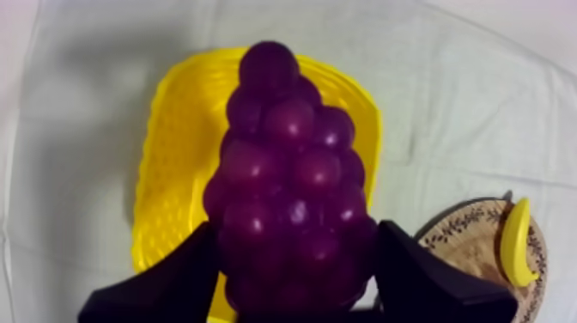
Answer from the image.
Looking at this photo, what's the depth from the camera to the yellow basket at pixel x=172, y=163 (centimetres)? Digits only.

30.4

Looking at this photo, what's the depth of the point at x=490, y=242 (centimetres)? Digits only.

40.4

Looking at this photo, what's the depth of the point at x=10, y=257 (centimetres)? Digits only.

33.3

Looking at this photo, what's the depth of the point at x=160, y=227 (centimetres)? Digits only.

29.0

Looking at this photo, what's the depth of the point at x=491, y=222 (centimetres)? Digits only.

39.8

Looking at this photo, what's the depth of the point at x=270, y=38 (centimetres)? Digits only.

37.4

